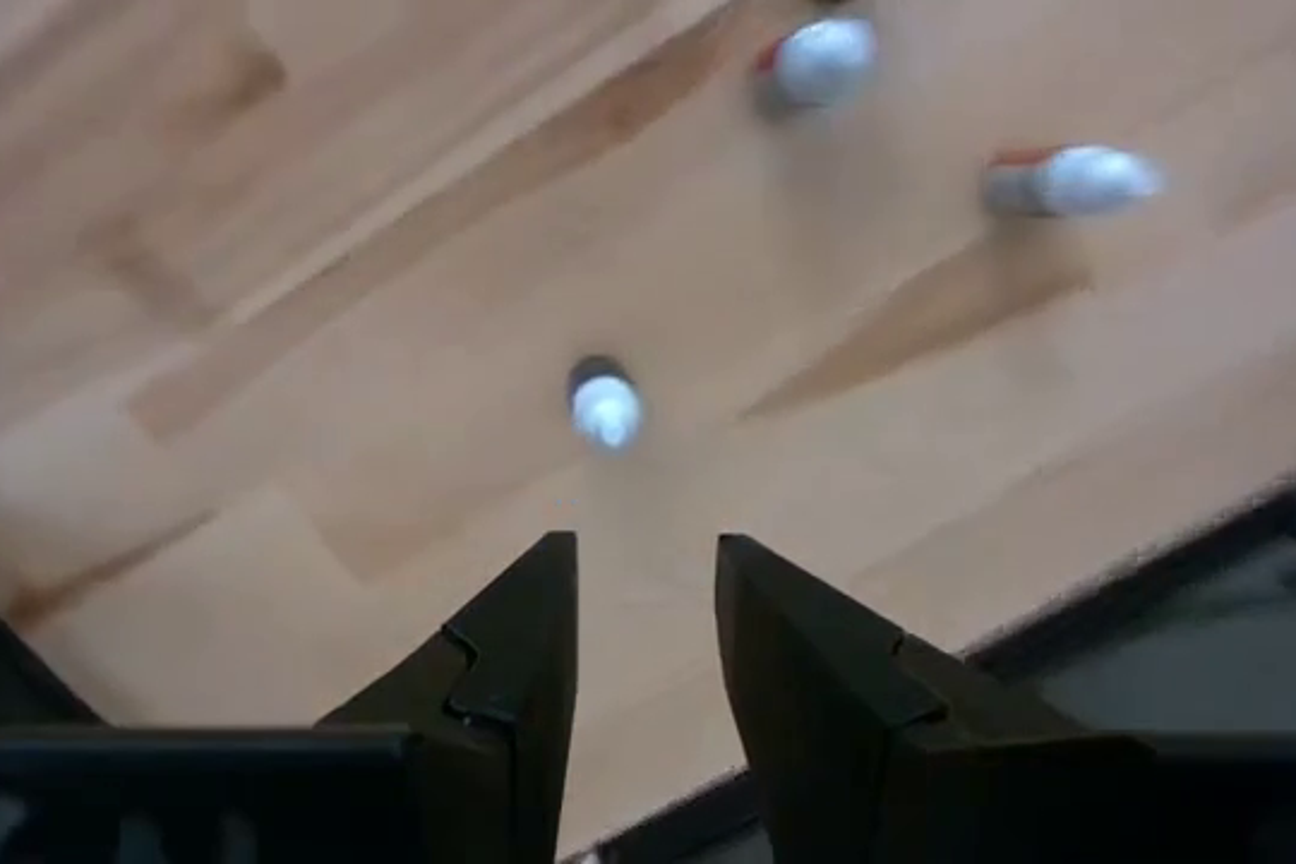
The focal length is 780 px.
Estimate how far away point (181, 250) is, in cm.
22.3
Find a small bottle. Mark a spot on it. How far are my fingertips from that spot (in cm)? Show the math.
Where the fingertips would meet: pixel (659, 576), depth ≈ 11.0 cm
Small bottle: pixel (1090, 178), depth ≈ 18.9 cm
Ahead = object depth - fingertip depth = 18.9 - 11.0 = 7.9 cm
Right of the fingertips ≈ 11.4 cm
Down from the fingertips ≈ -8.3 cm
Straight-line distance = sqrt(ahead^2 + right^2 + down^2) = sqrt(7.9^2 + 11.4^2 + (-8.3)^2) = 16.2 cm
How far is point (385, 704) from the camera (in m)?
0.061
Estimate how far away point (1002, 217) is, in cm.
23.4
